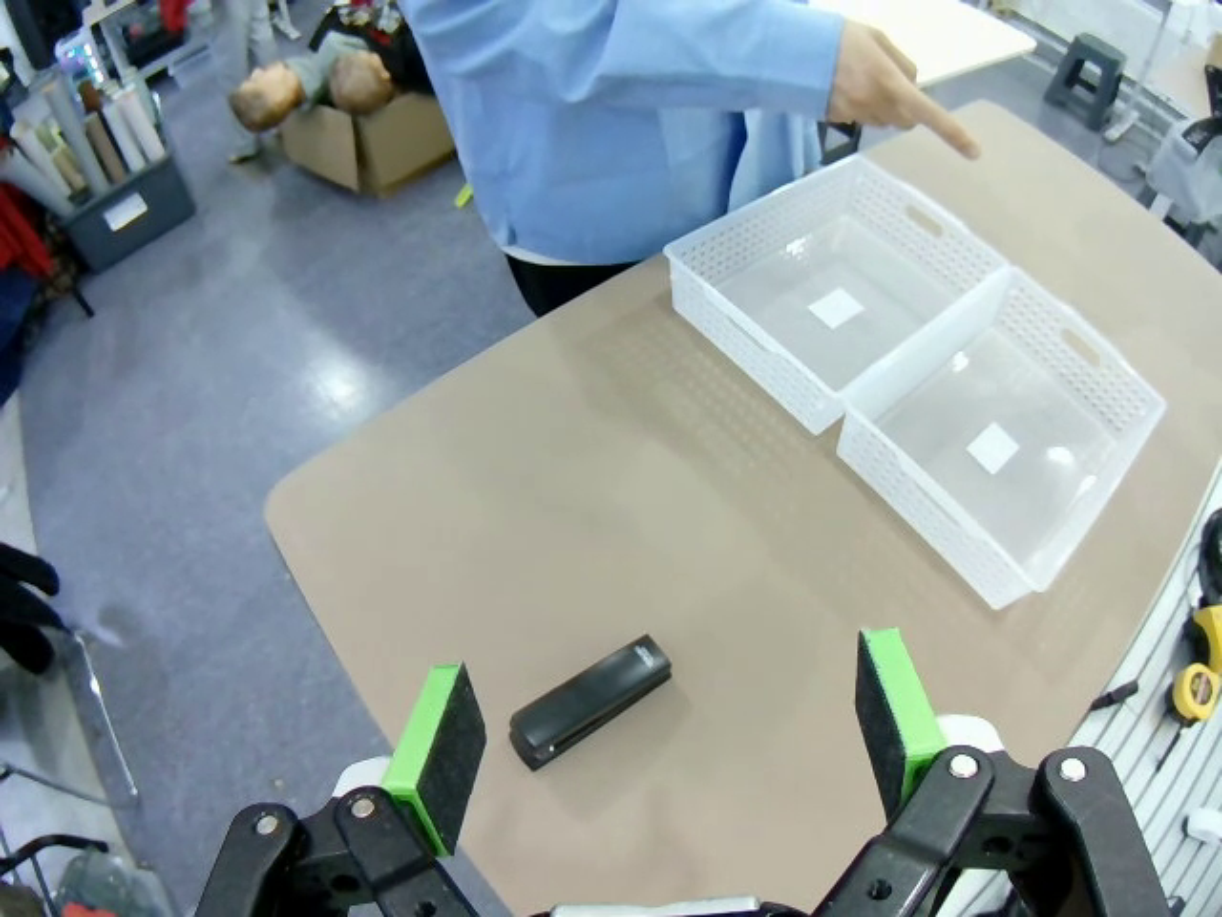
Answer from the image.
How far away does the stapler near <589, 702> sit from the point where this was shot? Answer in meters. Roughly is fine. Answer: 0.43 meters
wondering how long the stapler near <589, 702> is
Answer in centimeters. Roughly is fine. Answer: 12 centimeters
